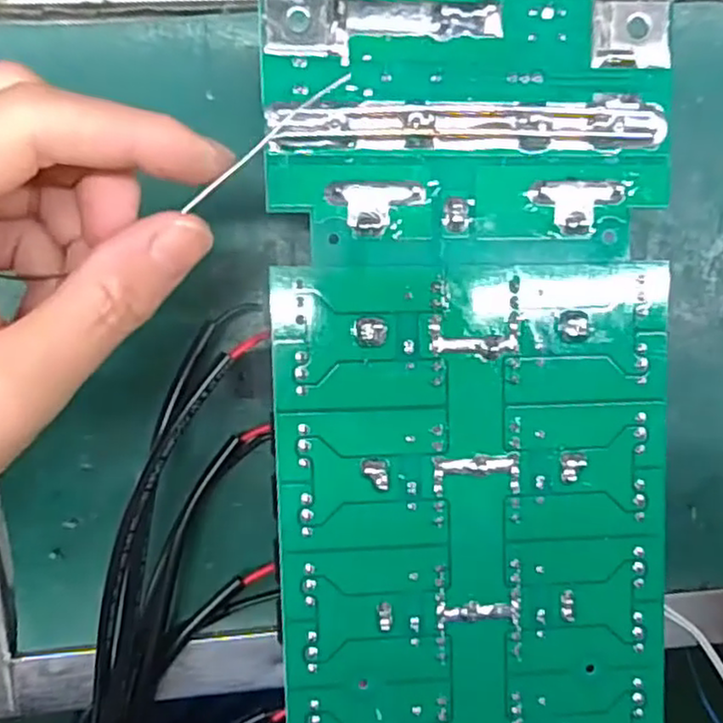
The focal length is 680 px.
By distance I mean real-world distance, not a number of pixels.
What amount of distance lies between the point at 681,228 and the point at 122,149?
216mm

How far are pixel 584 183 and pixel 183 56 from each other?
0.504 ft

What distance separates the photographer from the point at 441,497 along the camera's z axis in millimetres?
218

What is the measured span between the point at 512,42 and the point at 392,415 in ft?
0.402

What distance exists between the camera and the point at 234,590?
0.267 m

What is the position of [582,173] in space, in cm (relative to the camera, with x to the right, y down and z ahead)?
(7.1, -6.0, 21.2)

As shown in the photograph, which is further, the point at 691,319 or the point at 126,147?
the point at 691,319

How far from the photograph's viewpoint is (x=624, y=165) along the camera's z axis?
212 millimetres

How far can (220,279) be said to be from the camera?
26.8 cm

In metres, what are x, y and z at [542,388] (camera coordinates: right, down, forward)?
(0.060, 0.009, 0.217)

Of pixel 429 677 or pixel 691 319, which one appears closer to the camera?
pixel 429 677

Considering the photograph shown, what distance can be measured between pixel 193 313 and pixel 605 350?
0.506 feet

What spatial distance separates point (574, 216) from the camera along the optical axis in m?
0.212

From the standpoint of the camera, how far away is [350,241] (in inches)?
8.37

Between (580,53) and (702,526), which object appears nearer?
(580,53)

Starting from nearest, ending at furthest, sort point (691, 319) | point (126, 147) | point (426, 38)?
point (126, 147) → point (426, 38) → point (691, 319)

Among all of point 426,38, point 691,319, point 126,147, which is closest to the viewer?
point 126,147

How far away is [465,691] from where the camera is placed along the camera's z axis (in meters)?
0.223

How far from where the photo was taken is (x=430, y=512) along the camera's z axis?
219 millimetres

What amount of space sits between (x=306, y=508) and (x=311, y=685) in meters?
0.059

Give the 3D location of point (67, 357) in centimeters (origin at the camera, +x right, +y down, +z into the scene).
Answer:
(-6.5, -0.1, 15.8)

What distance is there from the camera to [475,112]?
20.9 centimetres

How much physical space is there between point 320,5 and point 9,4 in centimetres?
12.1
